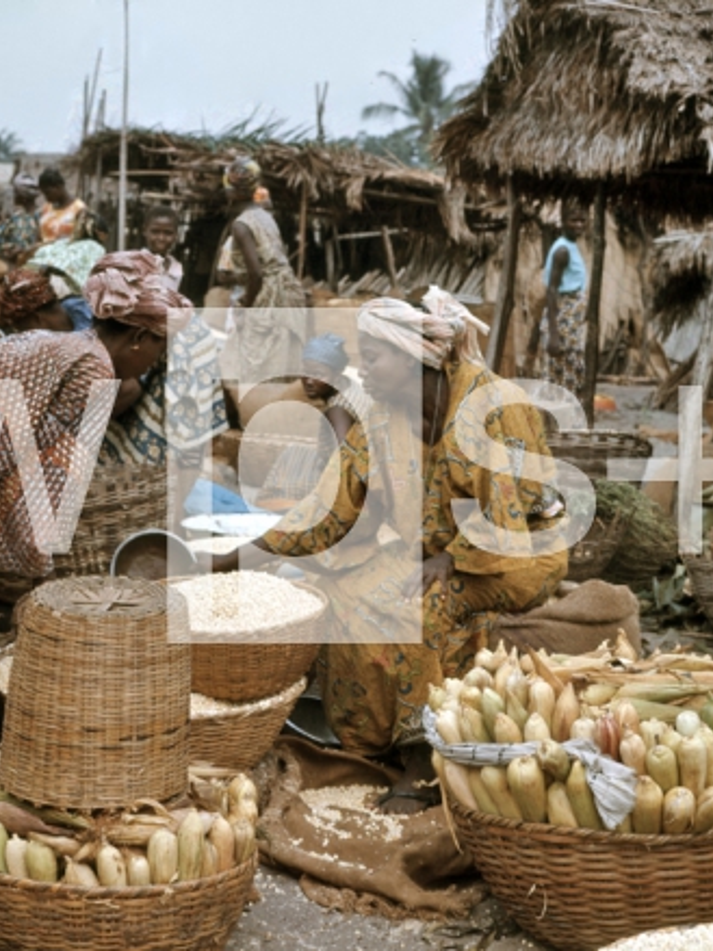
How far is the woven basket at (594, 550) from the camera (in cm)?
560.9
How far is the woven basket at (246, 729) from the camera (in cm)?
355.9
